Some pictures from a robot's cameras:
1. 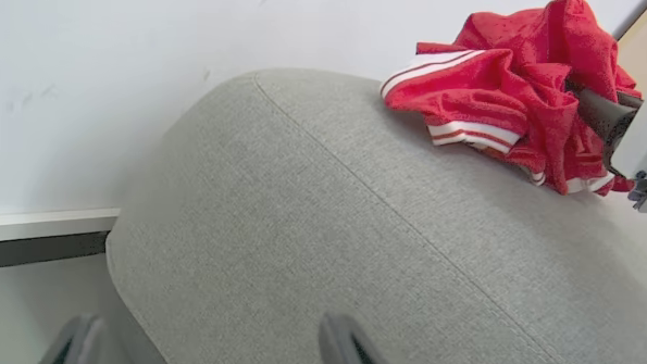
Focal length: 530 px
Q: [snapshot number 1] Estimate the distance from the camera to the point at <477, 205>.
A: The point at <477, 205> is at a depth of 39.3 centimeters.
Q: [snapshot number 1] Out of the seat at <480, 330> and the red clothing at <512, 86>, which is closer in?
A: Of the seat at <480, 330> and the red clothing at <512, 86>, the lower depth value goes to the seat.
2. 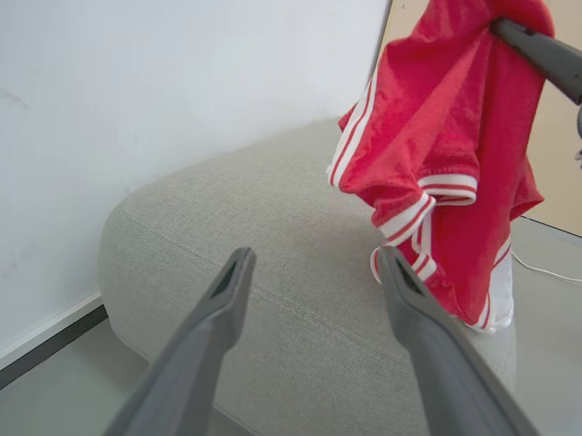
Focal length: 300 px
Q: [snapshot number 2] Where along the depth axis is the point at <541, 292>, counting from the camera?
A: In camera coordinates, the point at <541, 292> has a depth of 104.2 centimeters.
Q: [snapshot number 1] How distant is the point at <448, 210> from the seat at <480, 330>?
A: The point at <448, 210> lies at a distance from the seat at <480, 330> of about 8.6 centimeters.
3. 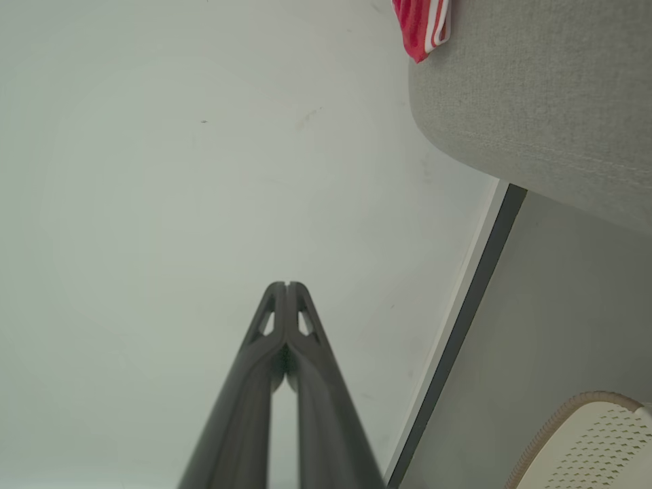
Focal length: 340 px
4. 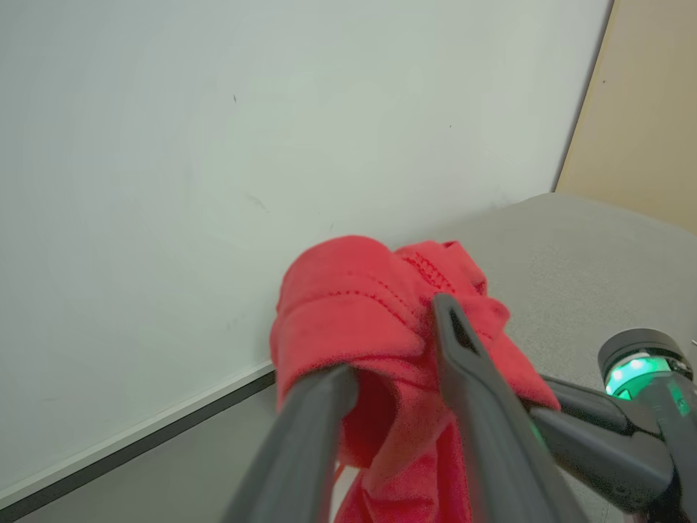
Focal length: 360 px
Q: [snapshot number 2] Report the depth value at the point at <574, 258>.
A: The point at <574, 258> has a depth from the camera of 125.6 centimeters.
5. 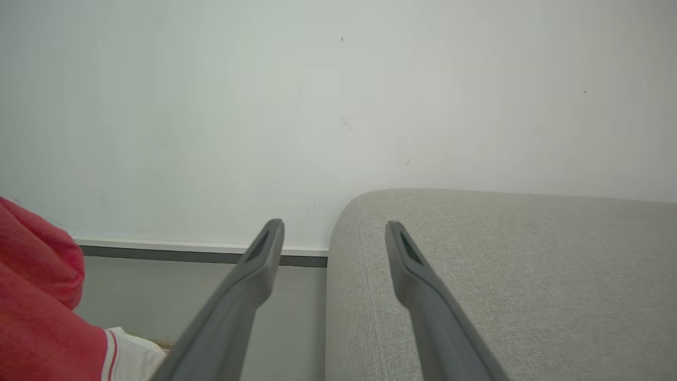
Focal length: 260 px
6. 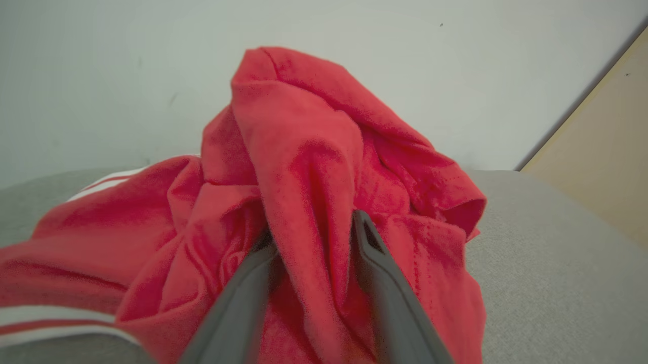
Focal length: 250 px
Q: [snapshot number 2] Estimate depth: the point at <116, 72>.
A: Looking through the camera, the point at <116, 72> is about 48.7 centimeters away.
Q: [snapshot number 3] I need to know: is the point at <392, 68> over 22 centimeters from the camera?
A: yes
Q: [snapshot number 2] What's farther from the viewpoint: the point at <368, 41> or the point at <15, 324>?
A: As for the point at <368, 41> and the point at <15, 324>, the farther away is the point at <368, 41>.
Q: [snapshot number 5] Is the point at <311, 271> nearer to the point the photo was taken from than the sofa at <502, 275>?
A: no
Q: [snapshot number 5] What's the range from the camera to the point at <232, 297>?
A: Relative to the camera, the point at <232, 297> sits at a depth of 7.1 centimeters.
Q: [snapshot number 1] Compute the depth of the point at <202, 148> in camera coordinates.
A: The point at <202, 148> lies at roughly 41.9 centimeters from the camera.
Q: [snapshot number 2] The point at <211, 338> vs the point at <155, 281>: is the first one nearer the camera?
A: yes
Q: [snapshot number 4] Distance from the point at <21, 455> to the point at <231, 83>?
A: Taking depth into account, the point at <231, 83> and the point at <21, 455> are 63.2 centimeters apart.
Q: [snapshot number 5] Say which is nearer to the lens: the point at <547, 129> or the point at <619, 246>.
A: Weighing the point at <547, 129> against the point at <619, 246> for camera distance, the nearer is the point at <619, 246>.
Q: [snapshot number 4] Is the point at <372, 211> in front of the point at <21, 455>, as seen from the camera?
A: no
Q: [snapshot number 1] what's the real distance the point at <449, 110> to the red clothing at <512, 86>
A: A straight line from the point at <449, 110> to the red clothing at <512, 86> would be 5.9 centimeters long.
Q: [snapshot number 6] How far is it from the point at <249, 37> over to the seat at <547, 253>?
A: The 3D distance between the point at <249, 37> and the seat at <547, 253> comes to 38.1 centimeters.
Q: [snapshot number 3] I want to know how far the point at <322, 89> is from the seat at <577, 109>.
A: Between the point at <322, 89> and the seat at <577, 109>, the distance is 41.1 centimeters.
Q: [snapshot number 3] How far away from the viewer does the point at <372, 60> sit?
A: Looking through the camera, the point at <372, 60> is about 53.6 centimeters away.
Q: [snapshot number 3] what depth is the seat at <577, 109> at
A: The seat at <577, 109> has a depth from the camera of 19.4 centimeters.
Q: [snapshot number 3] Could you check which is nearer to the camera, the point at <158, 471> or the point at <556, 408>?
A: Between the point at <158, 471> and the point at <556, 408>, the lens is nearest to the point at <556, 408>.
